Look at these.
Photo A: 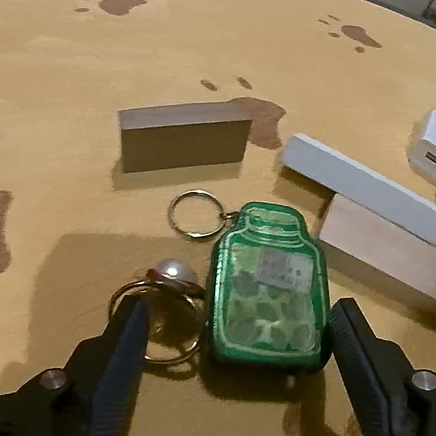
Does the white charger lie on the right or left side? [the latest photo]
Right.
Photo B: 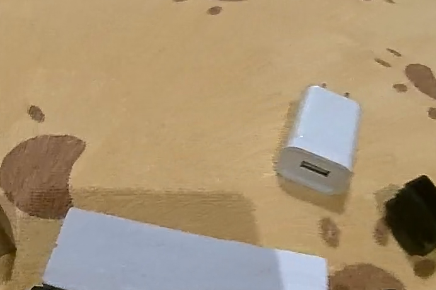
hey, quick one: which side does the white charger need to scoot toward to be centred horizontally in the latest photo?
Left.
